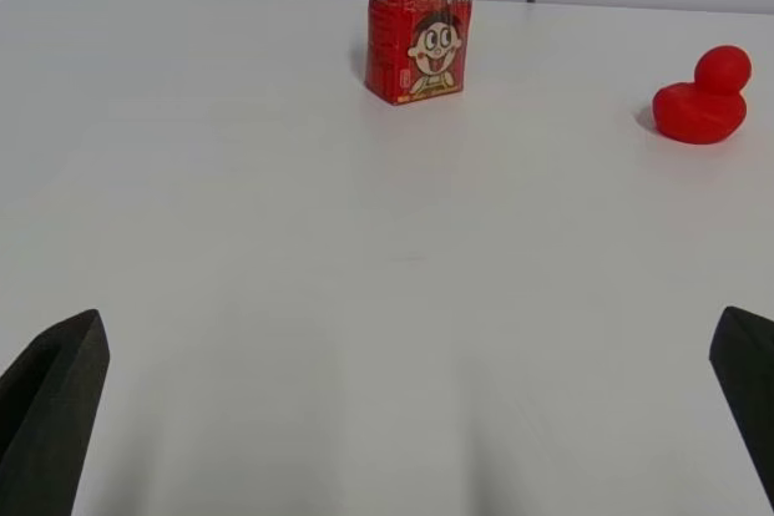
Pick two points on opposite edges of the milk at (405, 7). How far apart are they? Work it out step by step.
Real size ≈ 5.5 cm
Edges: (369, 3), (470, 15)
Apparent size = √((470 − 369)² + (15 − 3)²) = 102 px
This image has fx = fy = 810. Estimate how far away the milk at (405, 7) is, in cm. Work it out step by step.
Depth = focal length × real size ÷ apparent size = 810 × 5.5 ÷ 102 = 43.7 cm
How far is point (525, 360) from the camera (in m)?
0.283
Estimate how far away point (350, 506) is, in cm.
23.1
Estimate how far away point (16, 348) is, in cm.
27.7
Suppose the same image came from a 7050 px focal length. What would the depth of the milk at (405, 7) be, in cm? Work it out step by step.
Depth = focal length × real size ÷ apparent size = 7050 × 5.5 ÷ 102 = 380.1 cm
